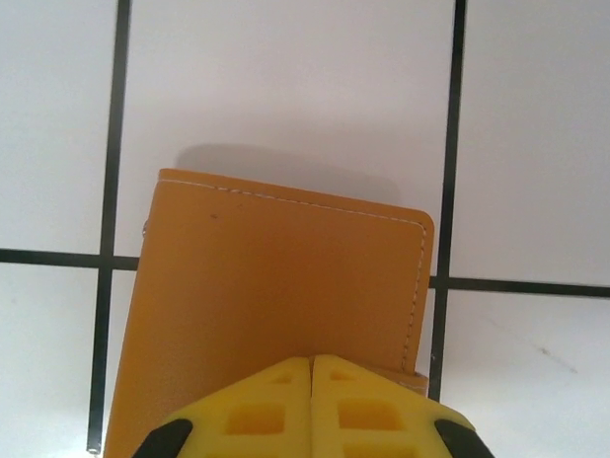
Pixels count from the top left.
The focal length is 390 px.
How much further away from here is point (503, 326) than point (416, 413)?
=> Roughly 0.056 m.
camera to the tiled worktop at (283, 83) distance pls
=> Roughly 0.115 m.
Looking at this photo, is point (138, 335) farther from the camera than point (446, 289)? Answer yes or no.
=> No.
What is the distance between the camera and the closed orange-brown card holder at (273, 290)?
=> Roughly 0.099 m.
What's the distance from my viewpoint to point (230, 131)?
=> Roughly 0.114 m.
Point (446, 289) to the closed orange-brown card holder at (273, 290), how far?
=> Roughly 0.055 m.
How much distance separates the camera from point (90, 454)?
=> Roughly 0.109 m.
